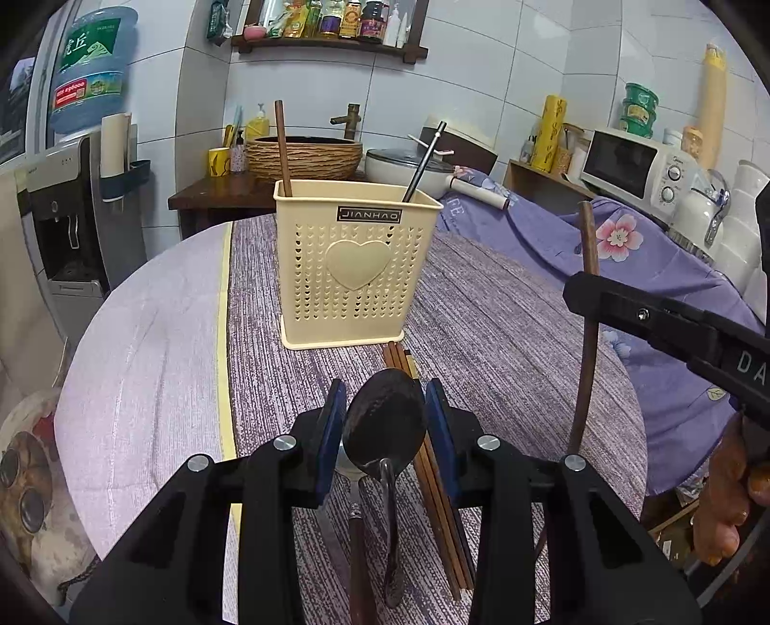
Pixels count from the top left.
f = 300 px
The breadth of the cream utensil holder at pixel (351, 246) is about 13 cm.
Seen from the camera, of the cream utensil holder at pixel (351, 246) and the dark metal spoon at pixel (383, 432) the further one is the cream utensil holder.
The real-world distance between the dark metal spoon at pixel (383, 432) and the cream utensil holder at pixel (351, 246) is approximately 17 cm.
